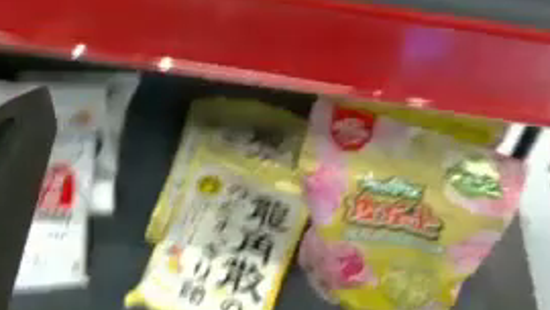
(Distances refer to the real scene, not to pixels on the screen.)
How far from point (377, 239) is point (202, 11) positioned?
33.4cm

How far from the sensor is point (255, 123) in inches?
28.70

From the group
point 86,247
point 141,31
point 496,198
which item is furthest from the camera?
point 86,247

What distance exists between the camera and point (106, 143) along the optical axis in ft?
2.260

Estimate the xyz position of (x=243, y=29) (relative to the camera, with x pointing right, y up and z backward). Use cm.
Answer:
(-1.3, 5.2, -27.3)

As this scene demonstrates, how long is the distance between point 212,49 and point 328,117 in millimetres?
262

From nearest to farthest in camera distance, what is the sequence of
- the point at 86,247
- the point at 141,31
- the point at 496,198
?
the point at 141,31 → the point at 496,198 → the point at 86,247

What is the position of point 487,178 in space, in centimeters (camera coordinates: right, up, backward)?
(15.9, -1.7, -50.3)

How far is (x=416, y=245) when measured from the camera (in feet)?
1.795

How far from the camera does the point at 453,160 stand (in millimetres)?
510

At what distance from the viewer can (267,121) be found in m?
0.734

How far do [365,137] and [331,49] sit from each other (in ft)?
0.847

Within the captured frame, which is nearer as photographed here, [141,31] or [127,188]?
[141,31]

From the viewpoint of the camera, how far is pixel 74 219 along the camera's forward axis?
62.9cm

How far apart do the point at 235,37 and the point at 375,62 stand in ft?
0.193

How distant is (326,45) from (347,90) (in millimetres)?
21

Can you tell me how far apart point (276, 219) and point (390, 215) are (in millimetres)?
146

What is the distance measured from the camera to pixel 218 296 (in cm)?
60.4

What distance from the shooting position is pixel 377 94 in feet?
0.919

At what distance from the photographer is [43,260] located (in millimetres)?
615

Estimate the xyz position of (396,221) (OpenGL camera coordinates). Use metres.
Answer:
(0.097, -0.053, -0.541)

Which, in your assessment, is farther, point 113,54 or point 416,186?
point 416,186

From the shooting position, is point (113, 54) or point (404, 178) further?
point (404, 178)
